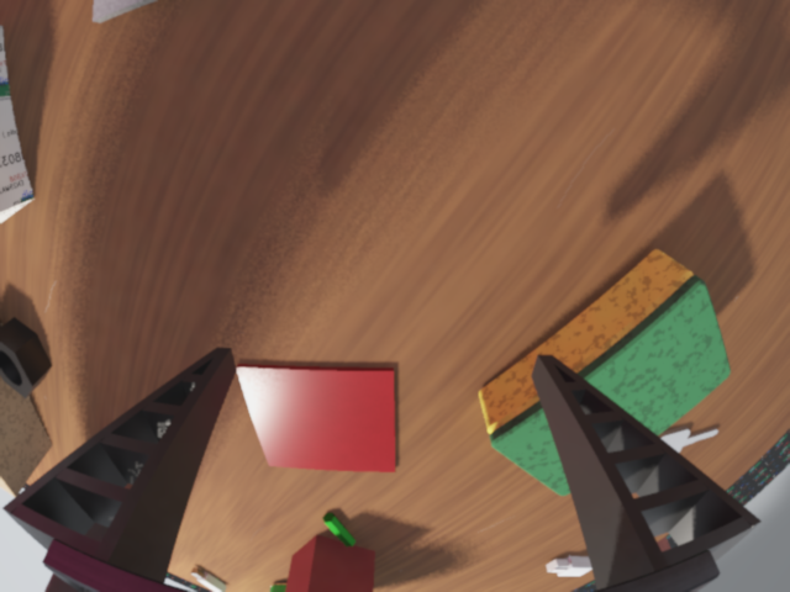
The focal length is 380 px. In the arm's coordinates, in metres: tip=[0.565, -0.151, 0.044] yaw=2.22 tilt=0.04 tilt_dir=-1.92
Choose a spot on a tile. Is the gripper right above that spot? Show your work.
Tile: pixel (322, 416)
Where the gripper would land: (387, 304)
Error right in the image ≈ -0.027 m
Error up in the image ≈ -0.054 m
Image right, in the arm's axes = (cos(yaw), sin(yaw)) = (cos(2.22), sin(2.22)) = (-0.605, 0.797)
Image up, in the arm's axes = (-sin(yaw), cos(yaw)) = (-0.797, -0.605)
Move = error right × image right + error up × image up = -0.027 × (-0.605, 0.797) + (-0.054) × (-0.797, -0.605) = (0.059, 0.011) m
New position = tip + move = (0.565, -0.151) + (0.059, 0.011) = (0.624, -0.140) m
Length of the move = √(0.059² + 0.011²) = 0.060 m
Lined up (within 0.02 m)? 0.060 ≥ 0.02, so no
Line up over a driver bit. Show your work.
Driver bit: pixel (338, 529)
Where the gripper would land: (387, 304)
Error right in the image ≈ -0.027 m
Error up in the image ≈ -0.149 m
Image right, in the arm's axes = (cos(yaw), sin(yaw)) = (cos(2.22), sin(2.22)) = (-0.605, 0.797)
Image up, in the arm's axes = (-sin(yaw), cos(yaw)) = (-0.797, -0.605)
Move = error right × image right + error up × image up = -0.027 × (-0.605, 0.797) + (-0.149) × (-0.797, -0.605) = (0.135, 0.069) m
New position = tip + move = (0.565, -0.151) + (0.135, 0.069) = (0.700, -0.082) m
Length of the move = √(0.135² + 0.069²) = 0.152 m
Already lined up (within 0.02 m)? 0.152 ≥ 0.02, so no
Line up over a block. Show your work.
Block: pixel (331, 567)
Where the gripper would land: (387, 304)
Error right in the image ≈ -0.032 m
Error up in the image ≈ -0.178 m
Image right, in the arm's axes = (cos(yaw), sin(yaw)) = (cos(2.22), sin(2.22)) = (-0.605, 0.797)
Image up, in the arm's axes = (-sin(yaw), cos(yaw)) = (-0.797, -0.605)
Move = error right × image right + error up × image up = -0.032 × (-0.605, 0.797) + (-0.178) × (-0.797, -0.605) = (0.161, 0.082) m
New position = tip + move = (0.565, -0.151) + (0.161, 0.082) = (0.726, -0.069) m
Length of the move = √(0.161² + 0.082²) = 0.181 m
Already lined up (within 0.02 m)? 0.181 ≥ 0.02, so no
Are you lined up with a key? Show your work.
Key: pixel (684, 438)
Where the gripper would land: (387, 304)
Error right in the image ≈ 0.179 m
Error up in the image ≈ -0.084 m
Image right, in the arm's axes = (cos(yaw), sin(yaw)) = (cos(2.22), sin(2.22)) = (-0.605, 0.797)
Image up, in the arm's axes = (-sin(yaw), cos(yaw)) = (-0.797, -0.605)
Move = error right × image right + error up × image up = 0.179 × (-0.605, 0.797) + (-0.084) × (-0.797, -0.605) = (-0.041, 0.193) m
New position = tip + move = (0.565, -0.151) + (-0.041, 0.193) = (0.524, 0.042) m
Length of the move = √((-0.041)² + 0.193²) = 0.197 m
Lined up (within 0.02 m)? 0.197 ≥ 0.02, so no
